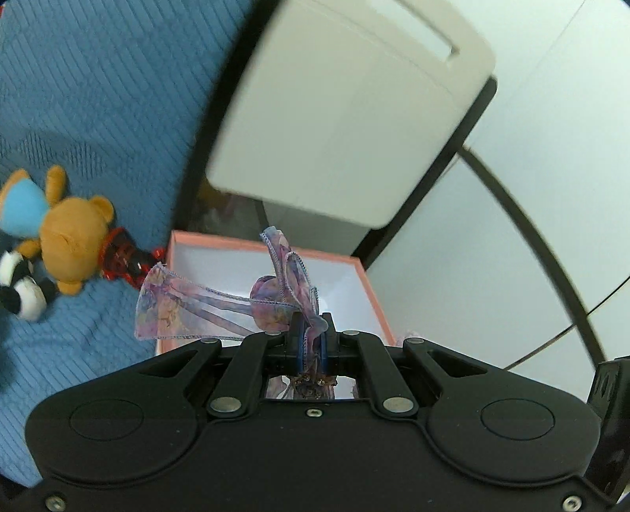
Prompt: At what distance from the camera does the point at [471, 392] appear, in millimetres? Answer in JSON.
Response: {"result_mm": 60}

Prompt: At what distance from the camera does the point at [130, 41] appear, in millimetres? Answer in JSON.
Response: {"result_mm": 215}

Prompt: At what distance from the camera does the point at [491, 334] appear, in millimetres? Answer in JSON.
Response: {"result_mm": 413}

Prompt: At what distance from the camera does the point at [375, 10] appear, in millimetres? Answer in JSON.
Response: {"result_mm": 247}

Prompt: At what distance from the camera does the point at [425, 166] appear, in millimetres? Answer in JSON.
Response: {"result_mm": 444}

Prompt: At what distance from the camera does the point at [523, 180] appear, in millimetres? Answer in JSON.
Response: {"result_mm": 393}

